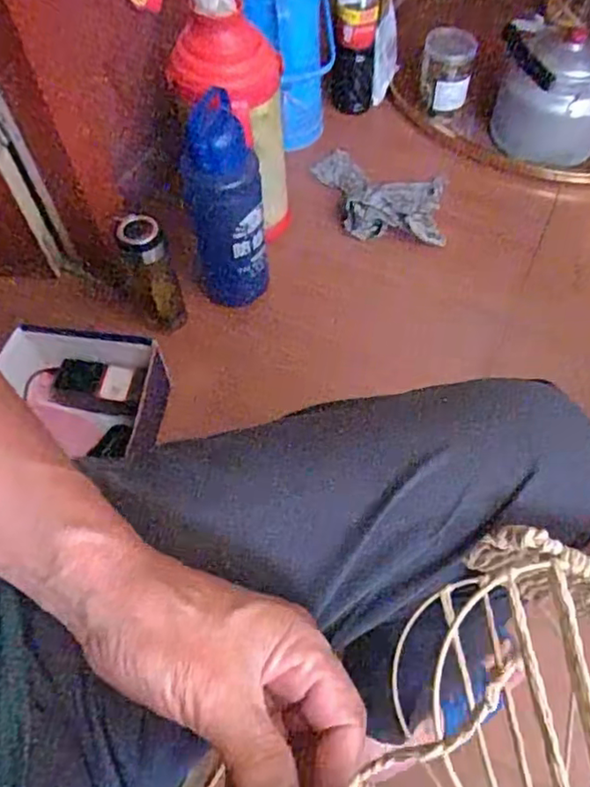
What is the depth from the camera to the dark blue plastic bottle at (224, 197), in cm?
85.5
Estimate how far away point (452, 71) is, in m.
1.13
